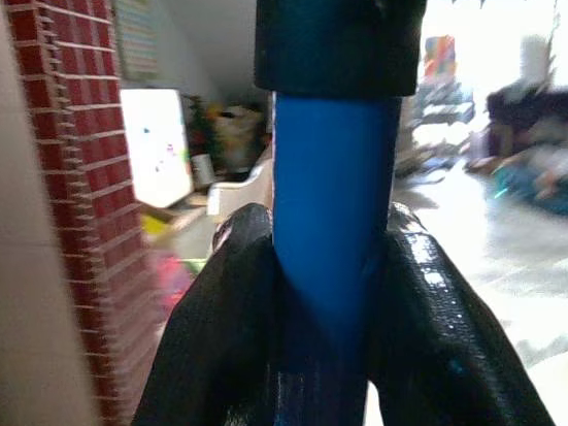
<question>distance from camera to pixel [338, 346], in centimetres?</question>
<answer>About 7.4 centimetres from the camera.</answer>
<question>Has pixel [75, 354] got more than 200 centimetres of space between it and the camera? (Y/N)</question>
<answer>N.</answer>
<question>Is pixel [61, 261] more remote from the camera than pixel [306, 351]? (Y/N)</question>
<answer>Y.</answer>
